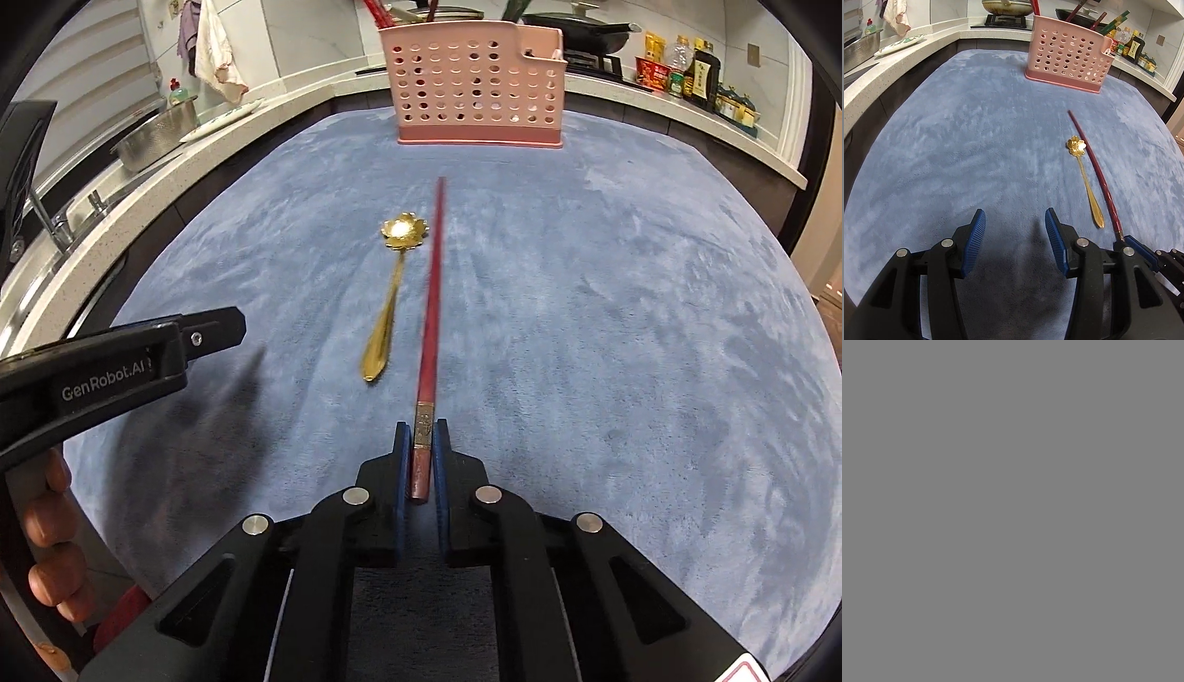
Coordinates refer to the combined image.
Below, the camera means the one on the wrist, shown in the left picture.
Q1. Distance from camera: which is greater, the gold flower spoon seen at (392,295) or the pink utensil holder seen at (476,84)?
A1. The pink utensil holder is more distant.

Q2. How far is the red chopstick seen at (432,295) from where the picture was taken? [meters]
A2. It's about 0.171 meters away.

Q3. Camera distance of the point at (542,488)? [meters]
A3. Its depth is about 0.109 meters.

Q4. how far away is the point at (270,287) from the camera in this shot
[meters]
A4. Close to 0.193 meters.

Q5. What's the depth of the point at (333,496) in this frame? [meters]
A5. Estimated at 0.075 meters.

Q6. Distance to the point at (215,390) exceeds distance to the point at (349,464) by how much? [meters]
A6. I'd say 0.028 meters.

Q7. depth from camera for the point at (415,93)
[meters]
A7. Somewhere near 0.261 meters.

